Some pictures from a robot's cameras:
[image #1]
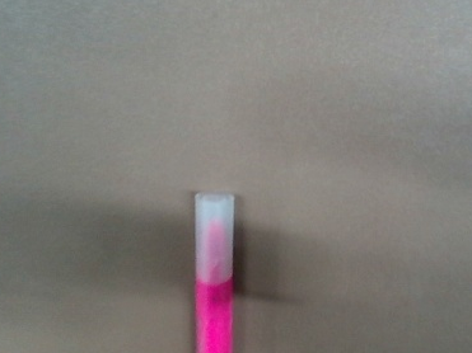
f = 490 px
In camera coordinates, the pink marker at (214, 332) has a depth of 21.2 centimetres.
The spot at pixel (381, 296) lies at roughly 20.8 centimetres from the camera.
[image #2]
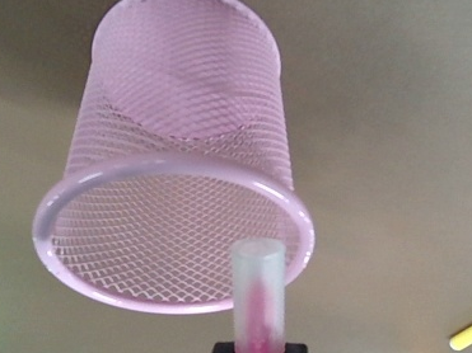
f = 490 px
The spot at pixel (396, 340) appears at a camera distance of 50.6 centimetres.
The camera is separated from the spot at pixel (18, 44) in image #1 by 19.4 centimetres.
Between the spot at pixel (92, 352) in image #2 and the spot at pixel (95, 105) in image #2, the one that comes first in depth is the spot at pixel (95, 105) in image #2.
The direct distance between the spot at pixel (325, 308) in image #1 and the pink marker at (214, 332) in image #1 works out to 5.0 centimetres.
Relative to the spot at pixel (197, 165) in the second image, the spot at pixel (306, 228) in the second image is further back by 2.2 centimetres.
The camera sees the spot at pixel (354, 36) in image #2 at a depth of 21.6 centimetres.
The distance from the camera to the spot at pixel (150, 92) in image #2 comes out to 17.0 centimetres.
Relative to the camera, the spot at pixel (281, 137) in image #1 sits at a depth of 19.4 centimetres.
